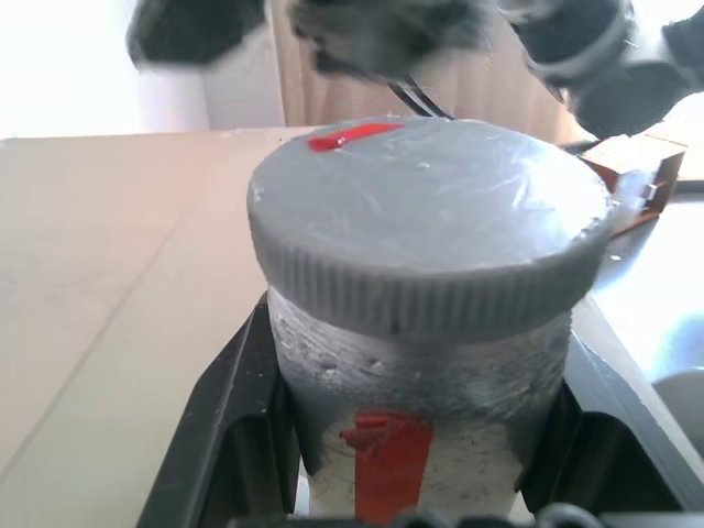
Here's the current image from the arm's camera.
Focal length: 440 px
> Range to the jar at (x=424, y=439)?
6.0cm
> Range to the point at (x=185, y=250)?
41.1cm
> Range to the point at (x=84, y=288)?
36.9cm
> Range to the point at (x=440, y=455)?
6.1cm
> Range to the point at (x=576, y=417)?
6.0cm
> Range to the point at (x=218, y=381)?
6.4cm
